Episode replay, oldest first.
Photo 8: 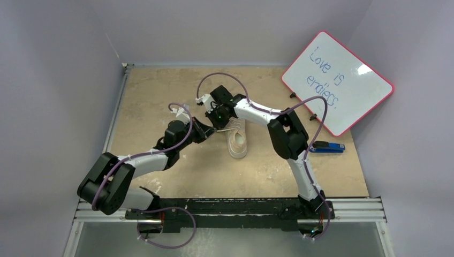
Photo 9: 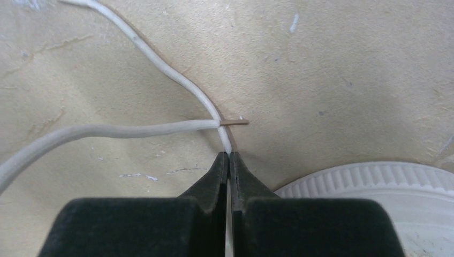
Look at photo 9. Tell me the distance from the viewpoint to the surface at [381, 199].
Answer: The estimated depth of the surface at [381, 199] from the camera is 11.5 cm.
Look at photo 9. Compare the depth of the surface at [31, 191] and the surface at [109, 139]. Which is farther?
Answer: Of the two, the surface at [31, 191] and the surface at [109, 139], the farther is the surface at [31, 191].
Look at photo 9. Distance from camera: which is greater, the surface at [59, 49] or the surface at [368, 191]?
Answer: In terms of distance to the camera, between the surface at [59, 49] and the surface at [368, 191] the larger belongs to the surface at [59, 49].
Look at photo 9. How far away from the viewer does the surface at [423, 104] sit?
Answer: The surface at [423, 104] sits 12.9 cm from the camera.
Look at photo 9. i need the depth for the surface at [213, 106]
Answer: The z-distance from the camera to the surface at [213, 106] is 14.5 cm.
